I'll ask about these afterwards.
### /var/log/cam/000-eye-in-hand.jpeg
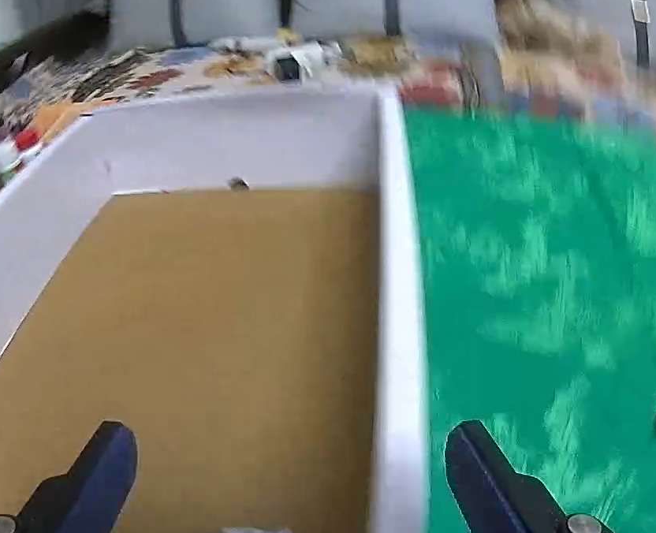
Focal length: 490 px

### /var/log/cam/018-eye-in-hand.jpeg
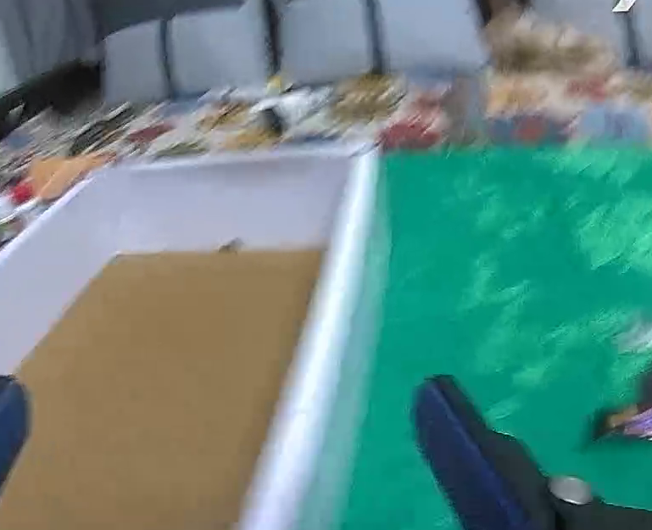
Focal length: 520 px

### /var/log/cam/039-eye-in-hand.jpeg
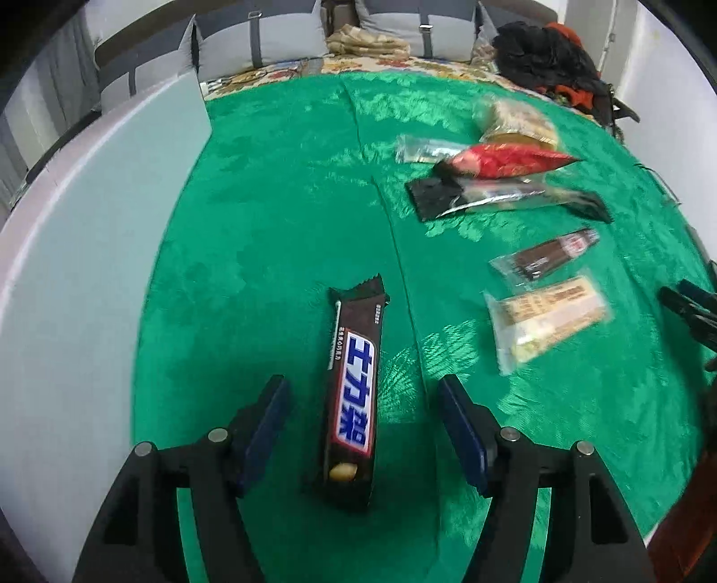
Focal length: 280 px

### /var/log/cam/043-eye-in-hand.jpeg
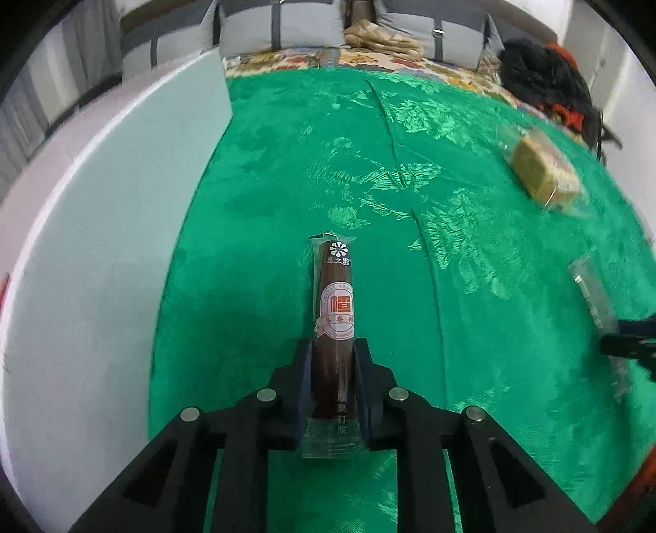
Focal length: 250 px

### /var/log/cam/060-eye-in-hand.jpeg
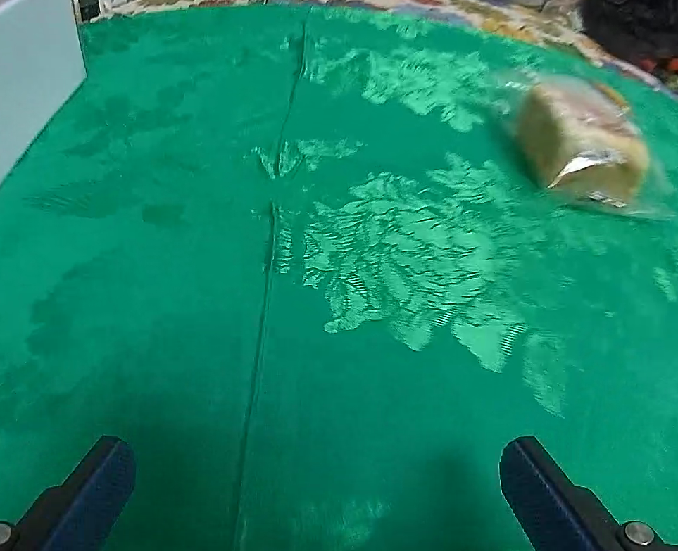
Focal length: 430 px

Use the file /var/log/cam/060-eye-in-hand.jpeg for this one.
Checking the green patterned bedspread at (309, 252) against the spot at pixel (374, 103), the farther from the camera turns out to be the spot at pixel (374, 103).
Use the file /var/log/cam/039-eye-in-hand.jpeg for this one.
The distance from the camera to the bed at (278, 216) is 178 mm.
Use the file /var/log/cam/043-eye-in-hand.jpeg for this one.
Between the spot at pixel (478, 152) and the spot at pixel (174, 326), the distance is 324 mm.
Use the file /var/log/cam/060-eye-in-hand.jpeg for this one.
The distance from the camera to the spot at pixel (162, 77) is 290 mm.
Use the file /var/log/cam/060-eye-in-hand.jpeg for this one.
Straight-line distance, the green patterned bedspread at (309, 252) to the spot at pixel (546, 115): 164 mm.
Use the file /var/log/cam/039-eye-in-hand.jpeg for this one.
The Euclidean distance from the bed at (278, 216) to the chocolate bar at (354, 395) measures 134 mm.
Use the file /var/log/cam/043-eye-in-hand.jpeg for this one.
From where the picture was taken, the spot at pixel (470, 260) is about 154 mm away.
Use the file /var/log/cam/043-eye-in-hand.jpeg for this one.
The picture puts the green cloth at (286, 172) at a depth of 189 mm.
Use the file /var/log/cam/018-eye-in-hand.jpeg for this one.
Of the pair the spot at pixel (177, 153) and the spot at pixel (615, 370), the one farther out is the spot at pixel (177, 153).
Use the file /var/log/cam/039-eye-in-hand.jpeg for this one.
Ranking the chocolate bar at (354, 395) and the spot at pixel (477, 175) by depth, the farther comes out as the spot at pixel (477, 175).
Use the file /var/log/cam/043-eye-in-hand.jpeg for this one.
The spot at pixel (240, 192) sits 179 mm from the camera.
